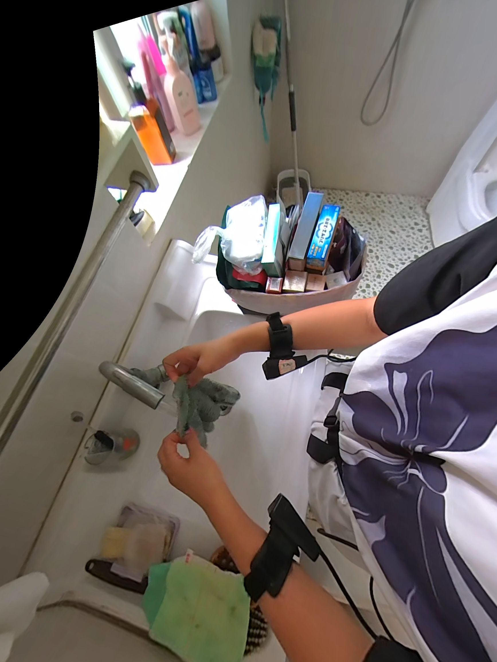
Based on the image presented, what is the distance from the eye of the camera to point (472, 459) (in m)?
0.15

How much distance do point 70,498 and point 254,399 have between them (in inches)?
17.66

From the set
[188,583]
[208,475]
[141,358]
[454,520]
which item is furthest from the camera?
[141,358]

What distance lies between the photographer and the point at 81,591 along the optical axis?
0.42 metres

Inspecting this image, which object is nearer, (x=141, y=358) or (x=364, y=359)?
(x=364, y=359)

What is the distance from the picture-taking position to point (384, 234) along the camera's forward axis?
1691 mm

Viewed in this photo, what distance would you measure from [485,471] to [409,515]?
7.5 centimetres

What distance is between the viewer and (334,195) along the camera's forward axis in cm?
187.8

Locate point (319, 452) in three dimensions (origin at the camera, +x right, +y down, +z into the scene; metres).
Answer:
(0.112, 0.191, 0.360)

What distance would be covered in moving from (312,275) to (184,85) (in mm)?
681

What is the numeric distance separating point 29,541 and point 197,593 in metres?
0.31

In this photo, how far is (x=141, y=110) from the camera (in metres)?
0.57

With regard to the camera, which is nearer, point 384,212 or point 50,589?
point 50,589

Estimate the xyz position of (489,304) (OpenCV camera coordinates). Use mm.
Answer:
(179, -20, 170)

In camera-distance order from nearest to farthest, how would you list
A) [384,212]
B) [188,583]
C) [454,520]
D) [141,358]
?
[454,520] → [188,583] → [141,358] → [384,212]

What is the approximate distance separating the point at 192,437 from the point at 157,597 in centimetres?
29.9

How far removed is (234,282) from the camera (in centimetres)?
44.9

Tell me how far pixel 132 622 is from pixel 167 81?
122.3 cm

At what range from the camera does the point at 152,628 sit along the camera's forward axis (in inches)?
14.62

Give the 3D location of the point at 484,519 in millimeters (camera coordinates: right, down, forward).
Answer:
(145, 116, 140)

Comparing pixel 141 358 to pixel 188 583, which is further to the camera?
pixel 141 358

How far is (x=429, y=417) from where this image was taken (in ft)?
0.64

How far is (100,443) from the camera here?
1.511 feet
